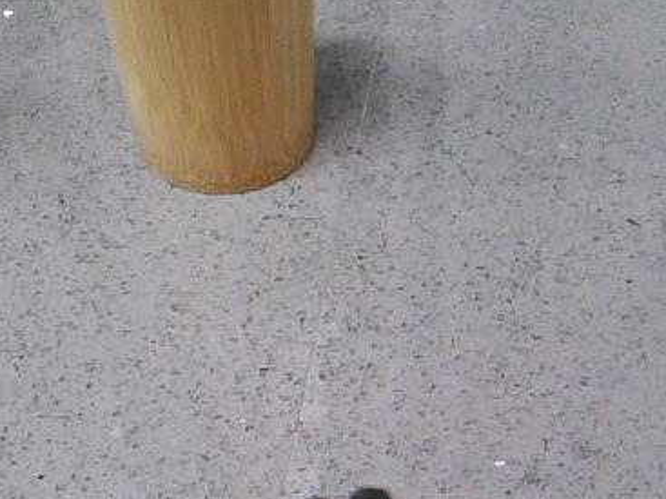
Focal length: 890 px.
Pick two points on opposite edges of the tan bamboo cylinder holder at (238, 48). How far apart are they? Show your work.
True size ≈ 7.6 cm
Endpoints: (115, 48), (313, 48)
Apparent size = 313 − 115 = 198 px
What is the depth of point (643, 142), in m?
0.41
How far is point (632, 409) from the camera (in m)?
0.32
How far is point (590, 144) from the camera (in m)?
0.41
